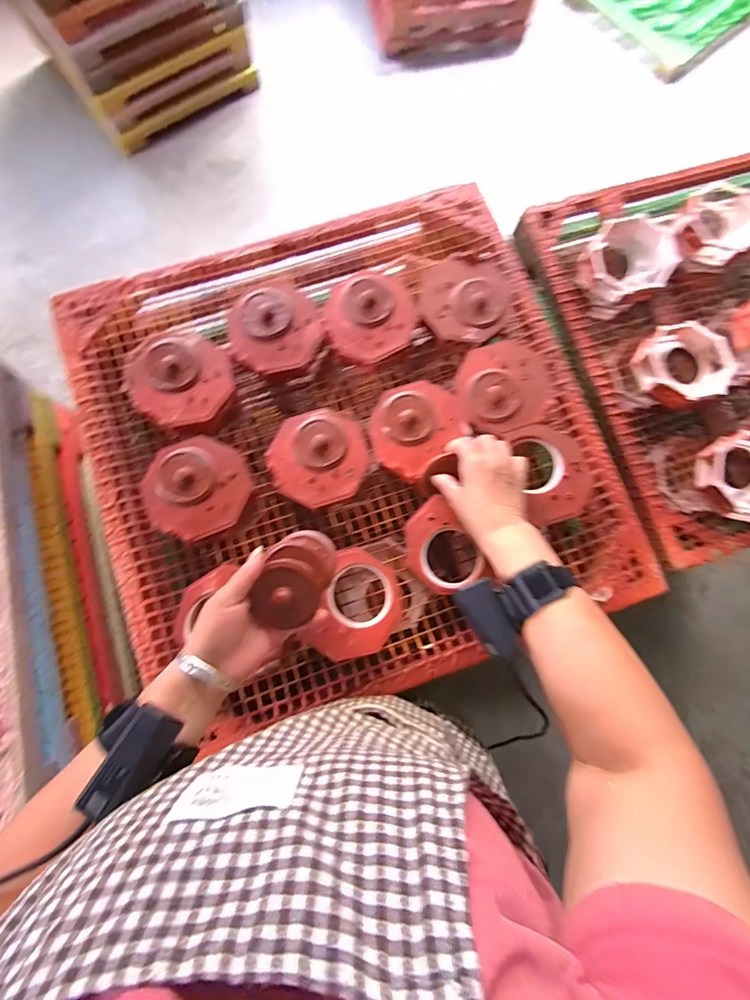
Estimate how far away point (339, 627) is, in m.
0.452
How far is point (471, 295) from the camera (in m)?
0.518
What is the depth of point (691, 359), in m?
0.574
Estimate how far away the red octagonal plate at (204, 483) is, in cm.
48.8
